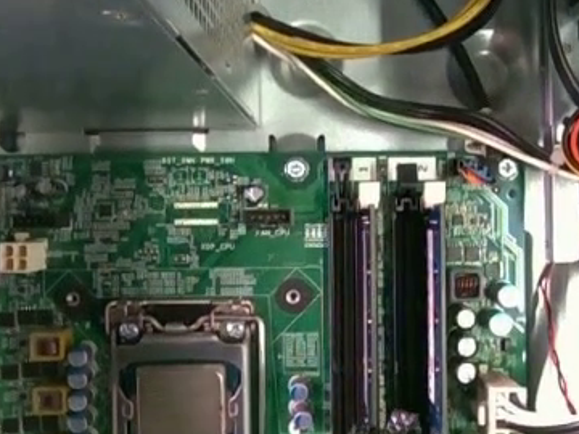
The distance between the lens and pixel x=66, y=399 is 0.219 m.
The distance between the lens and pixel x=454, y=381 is 0.213 m.
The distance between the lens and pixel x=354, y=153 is 0.218 m.
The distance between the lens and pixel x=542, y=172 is 0.222 m.
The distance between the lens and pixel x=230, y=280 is 0.221 m.
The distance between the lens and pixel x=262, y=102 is 0.230 m.
